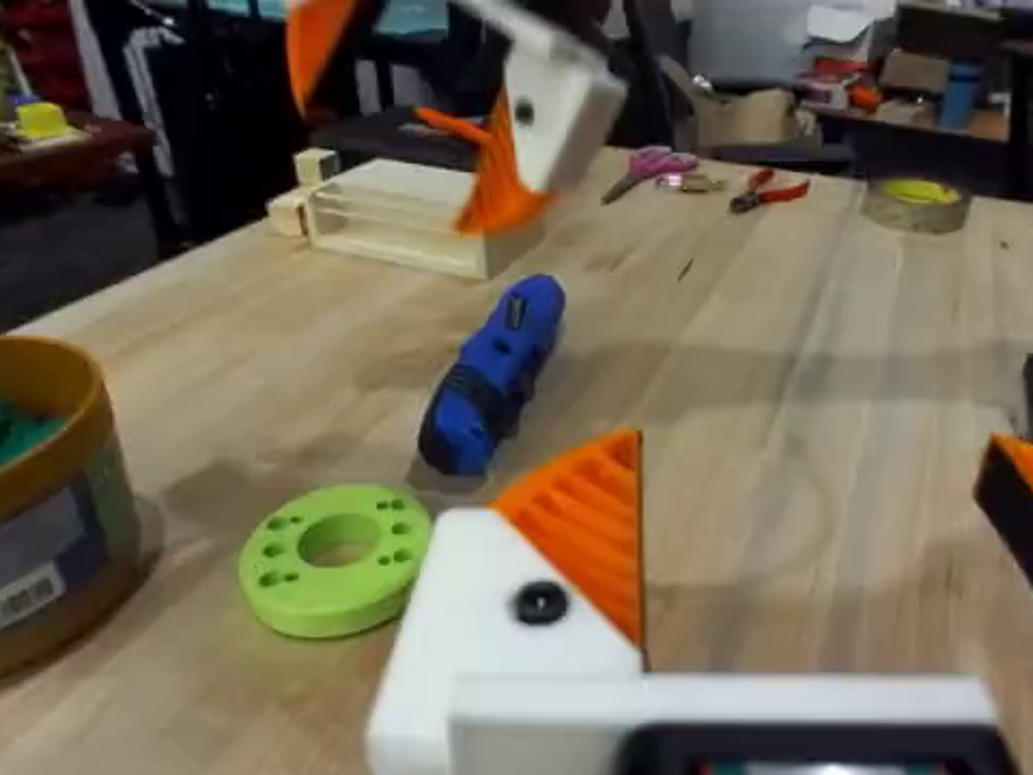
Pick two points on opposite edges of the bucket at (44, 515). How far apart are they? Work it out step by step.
Physical size ≈ 14.3 cm
Opposite edges: (43, 341), (43, 657)
Size in the image = 657 − 341 = 316 px
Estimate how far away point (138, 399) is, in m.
0.50
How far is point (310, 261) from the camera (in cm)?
69.1
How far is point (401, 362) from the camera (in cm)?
54.8
